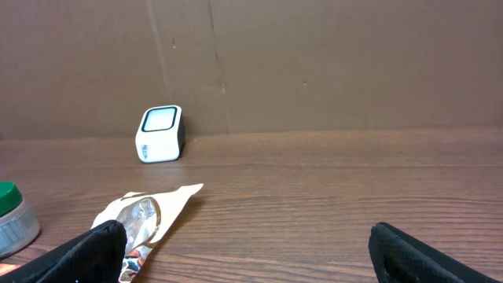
how far r the fingers from the packet at <145, 211>
(Unit: mm) Answer: 284 mm
What's the approach-axis offset to the jar at <20, 226> from the fingertips, in mm? Answer: 188 mm
Based on this wrist cam shot, is the jar at <20, 226> left of where the TCP is now? (Y/N) Answer: Y
